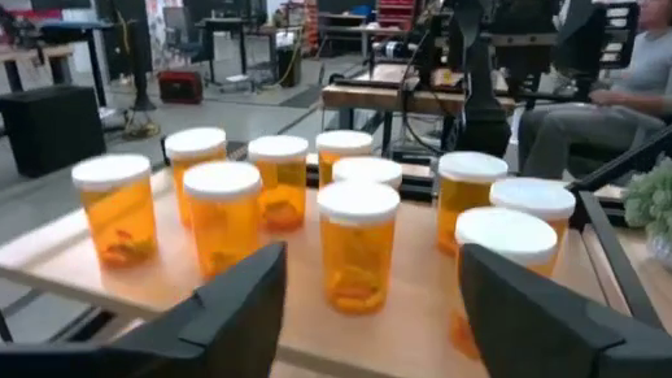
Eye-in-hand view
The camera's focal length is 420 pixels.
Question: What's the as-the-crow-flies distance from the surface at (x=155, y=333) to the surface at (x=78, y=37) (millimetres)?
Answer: about 4378 millimetres

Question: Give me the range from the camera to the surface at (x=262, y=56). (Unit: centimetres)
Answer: about 525.4 centimetres

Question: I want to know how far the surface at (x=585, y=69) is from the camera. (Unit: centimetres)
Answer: about 39.6 centimetres

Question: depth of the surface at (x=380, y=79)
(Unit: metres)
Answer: about 1.774 metres

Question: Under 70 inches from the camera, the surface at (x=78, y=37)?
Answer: no

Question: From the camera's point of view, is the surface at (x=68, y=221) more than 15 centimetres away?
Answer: yes

